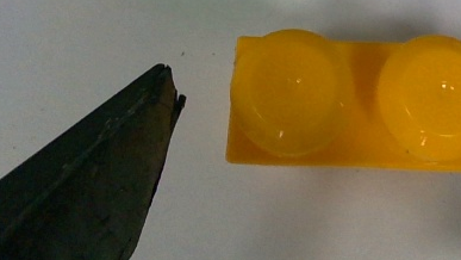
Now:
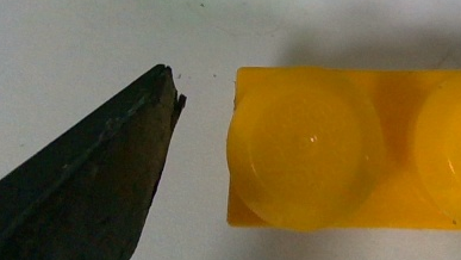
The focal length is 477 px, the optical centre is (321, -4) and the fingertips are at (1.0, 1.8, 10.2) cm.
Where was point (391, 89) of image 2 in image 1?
[363, 61]
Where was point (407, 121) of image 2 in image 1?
[374, 79]
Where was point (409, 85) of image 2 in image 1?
[377, 55]
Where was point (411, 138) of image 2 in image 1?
[376, 91]
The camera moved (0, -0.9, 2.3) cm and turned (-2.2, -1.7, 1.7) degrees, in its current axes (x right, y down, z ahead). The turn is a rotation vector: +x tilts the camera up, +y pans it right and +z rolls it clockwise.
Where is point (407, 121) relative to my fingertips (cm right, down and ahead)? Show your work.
In image 1: (374, 79)
Lens distortion: small
Without the rotation = (374, 79) rotated by (2.2, 1.7, -1.7) degrees = (390, 59)
Parallax in y = 59 − 121 = -62 px
Pixels from centre = 59 − (-4) = 63 px
Depth = (focal length × move down − pixels from centre × move ahead) ÷ parallax = (477 × (-0.9) − 63 × 2.3) ÷ (-62) = (-429.3 − 144.9) ÷ (-62) = -574.2 ÷ (-62) = 9.3 cm
Right of the camera = (x − centre x) × depth ÷ focal length = (407 − 321) × 9.3 ÷ 477 = 1.7 cm
Down from the camera = (y − centre y) × depth ÷ focal length = (121 − (-4)) × 9.3 ÷ 477 = 2.4 cm
From the fingertips = (right, down, depth) − fingertips = (1.7, 2.4, 9.3) − (1.0, 1.8, 10.2) = (0.7, 0.6, -0.9) cm
Between the fingers? yes
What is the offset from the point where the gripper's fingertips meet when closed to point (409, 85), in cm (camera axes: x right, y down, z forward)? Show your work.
In image 1: (377, 55)
Lens distortion: small
Without the rotation = (377, 55) rotated by (2.2, 1.7, -1.7) degrees = (393, 35)
Parallax in y = 35 − 85 = -50 px
Pixels from centre = 35 − (-4) = 39 px
Depth = (focal length × move down − pixels from centre × move ahead) ÷ parallax = (477 × (-0.9) − 39 × 2.3) ÷ (-50) = (-429.3 − 89.7) ÷ (-50) = -519 ÷ (-50) = 10.4 cm
Right of the camera = (x − centre x) × depth ÷ focal length = (409 − 321) × 10.4 ÷ 477 = 1.9 cm
Down from the camera = (y − centre y) × depth ÷ focal length = (85 − (-4)) × 10.4 ÷ 477 = 1.9 cm
From the fingertips = (right, down, depth) − fingertips = (1.9, 1.9, 10.4) − (1.0, 1.8, 10.2) = (0.9, 0.1, 0.2) cm
Between the fingers? yes
